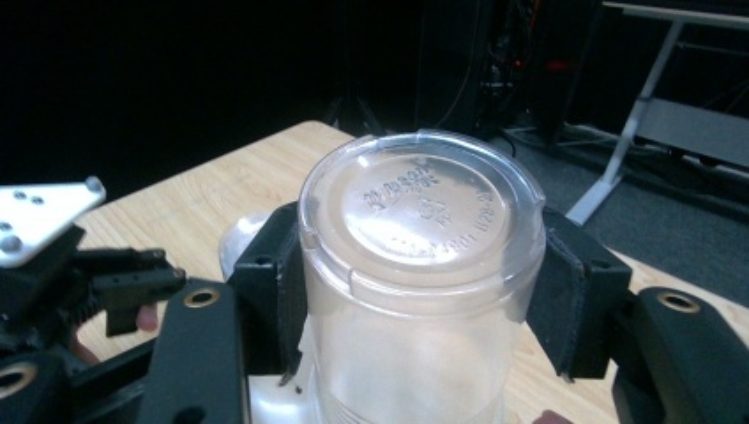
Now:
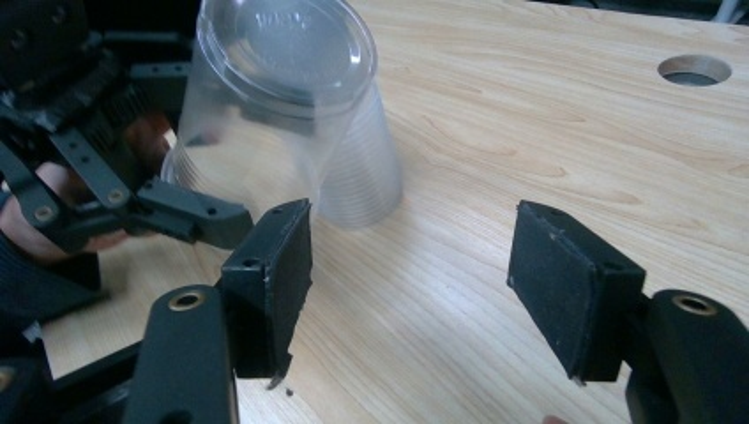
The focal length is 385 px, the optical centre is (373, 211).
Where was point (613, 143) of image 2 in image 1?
[560, 388]
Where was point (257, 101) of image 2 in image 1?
moved
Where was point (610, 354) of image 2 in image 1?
on the gripper
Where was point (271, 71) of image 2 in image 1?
moved
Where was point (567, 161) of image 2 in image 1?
[521, 405]
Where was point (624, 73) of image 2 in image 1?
hidden
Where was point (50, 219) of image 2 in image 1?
moved
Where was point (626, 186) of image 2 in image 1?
out of view
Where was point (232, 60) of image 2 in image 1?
moved
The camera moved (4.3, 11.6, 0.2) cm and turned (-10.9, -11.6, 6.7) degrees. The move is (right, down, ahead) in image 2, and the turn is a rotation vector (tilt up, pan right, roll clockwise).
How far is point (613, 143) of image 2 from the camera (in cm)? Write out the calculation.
In image 1: (560, 388)
Lens distortion: small
Corrected for the turn = (560, 388) rotated by (10.9, 11.6, -6.7) degrees = (669, 294)
Disparity in y = 294 - 143 = 151 px
Pixels from centre = 294 - 211 = 83 px
Depth = (focal length * move down - pixels from centre * move ahead) / disparity = (385 * 11.6 - 83 * 0.2) / 151 = (4466 - 16.6) / 151 = 4449.4 / 151 = 29.5 cm
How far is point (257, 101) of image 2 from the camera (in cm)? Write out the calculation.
In image 1: it moved, so can't triangulate
Depth by eye: about 10.0 cm
